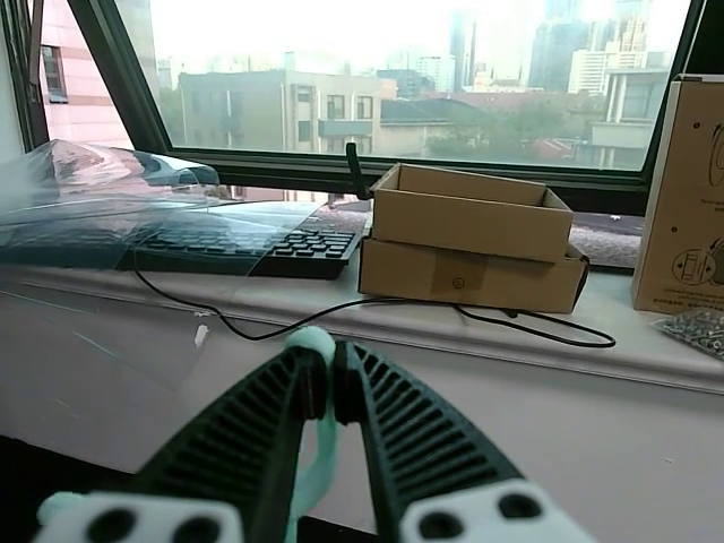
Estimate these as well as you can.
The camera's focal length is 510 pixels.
Input: Which is at less depth: the keyboard @ 266,250 or pixel 602,420? Tell me briefly.
Output: Pixel 602,420.
Input: Which is at less depth: pixel 477,352 or pixel 371,50? Tell me briefly.
Output: Pixel 477,352.
Input: Which is at less depth: pixel 131,190 or pixel 224,23? Tell me briefly.
Output: Pixel 131,190.
Input: Which is at less depth: pixel 674,151 or pixel 241,289? Tell me briefly.
Output: Pixel 674,151.
Input: How far would I have to move to get from pixel 602,420 to the keyboard @ 266,250 in a straight line? Tell me briefly.
Output: They're about 29.3 centimeters apart.
Input: Find the real distance, not the image one, between pixel 131,190 and pixel 477,352. Tell me briefly.
Output: My estimate is 37.4 centimeters.
